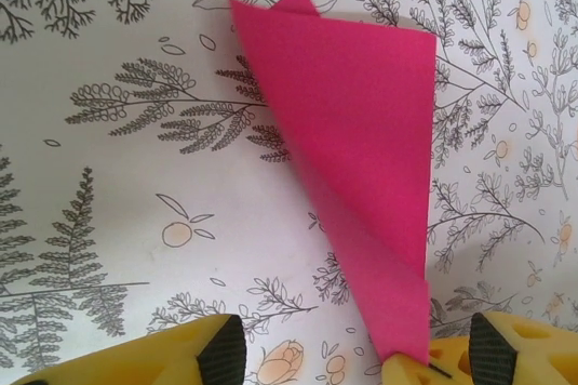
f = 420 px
The pink paper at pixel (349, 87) — how far ahead of the fingertips along the approach axis in inches?
Answer: 3.0
I'd like to know the vertical offset, gripper frame, from my fingers' line to the pink paper. (in inches) Count down as positive.
Answer: -1.4
